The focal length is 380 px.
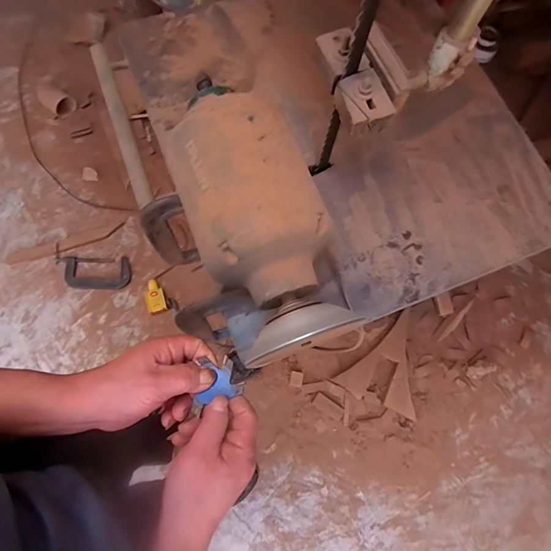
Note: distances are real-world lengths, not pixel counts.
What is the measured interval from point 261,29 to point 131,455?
909mm

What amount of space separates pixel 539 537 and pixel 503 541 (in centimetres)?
10.7

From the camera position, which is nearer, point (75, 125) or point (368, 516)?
point (368, 516)

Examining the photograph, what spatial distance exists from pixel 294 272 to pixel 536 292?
1.47 m

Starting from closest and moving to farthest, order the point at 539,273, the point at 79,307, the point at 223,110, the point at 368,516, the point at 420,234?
the point at 223,110 < the point at 420,234 < the point at 368,516 < the point at 79,307 < the point at 539,273

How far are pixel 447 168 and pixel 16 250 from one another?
4.634ft

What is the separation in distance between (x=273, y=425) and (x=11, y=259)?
3.560 ft

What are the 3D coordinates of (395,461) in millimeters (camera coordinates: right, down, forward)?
(394, 610, 1233)

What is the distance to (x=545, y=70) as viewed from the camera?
1.70 m

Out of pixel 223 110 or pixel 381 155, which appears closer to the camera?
pixel 223 110

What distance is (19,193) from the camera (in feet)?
4.58

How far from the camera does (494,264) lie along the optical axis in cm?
55.6

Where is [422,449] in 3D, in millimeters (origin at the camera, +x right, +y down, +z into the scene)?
(484, 573, 1239)

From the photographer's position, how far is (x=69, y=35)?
62.53 inches

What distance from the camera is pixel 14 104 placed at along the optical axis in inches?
57.83

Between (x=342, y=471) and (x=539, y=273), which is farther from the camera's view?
(x=539, y=273)

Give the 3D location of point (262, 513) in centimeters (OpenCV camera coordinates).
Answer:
(-4.1, 74.6, 117.8)

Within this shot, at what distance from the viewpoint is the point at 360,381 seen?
1297 mm

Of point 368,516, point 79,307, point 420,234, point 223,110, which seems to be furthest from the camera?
point 79,307

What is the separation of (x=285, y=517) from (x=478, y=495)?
2.066ft

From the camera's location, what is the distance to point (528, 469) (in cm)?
125.0

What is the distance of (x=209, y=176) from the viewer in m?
0.35

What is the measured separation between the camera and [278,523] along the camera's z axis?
1.17 meters
